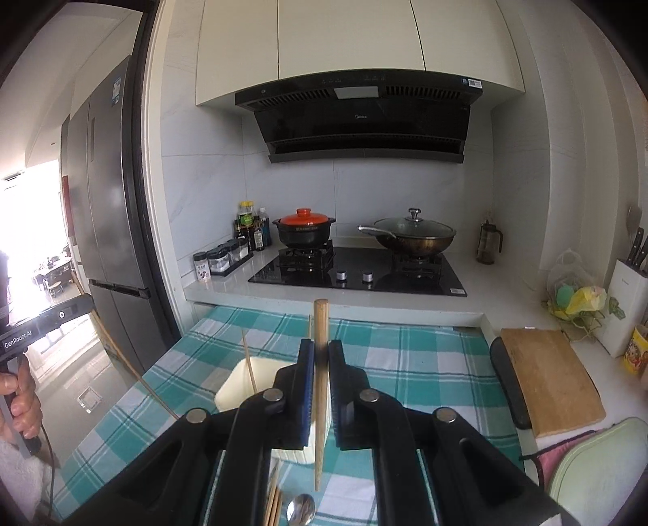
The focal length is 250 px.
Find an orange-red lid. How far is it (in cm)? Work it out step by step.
Location: (304, 216)
Opposite edges: (284, 216), (327, 216)
Apparent size = 327 - 284 = 43 px
True size ≈ 17.2 cm
Distance from the camera = focal length · true size / apparent size = 250 · 17.2 / 43 = 100.0 cm
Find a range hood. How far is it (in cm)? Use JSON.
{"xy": [415, 114], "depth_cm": 75.7}
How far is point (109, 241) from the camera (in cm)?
83.3
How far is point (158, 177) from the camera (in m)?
0.661
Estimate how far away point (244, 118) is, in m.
1.078
